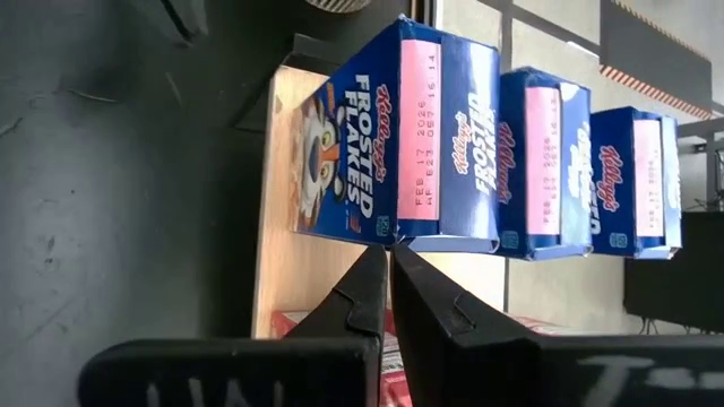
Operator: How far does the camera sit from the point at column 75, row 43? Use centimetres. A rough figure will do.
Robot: Estimated at 29 centimetres.
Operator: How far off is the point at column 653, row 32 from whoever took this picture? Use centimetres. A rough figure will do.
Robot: It's roughly 243 centimetres from the lens.
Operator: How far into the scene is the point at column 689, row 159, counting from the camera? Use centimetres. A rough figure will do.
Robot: Roughly 245 centimetres.
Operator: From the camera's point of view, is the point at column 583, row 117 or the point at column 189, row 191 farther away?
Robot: The point at column 189, row 191 is further.
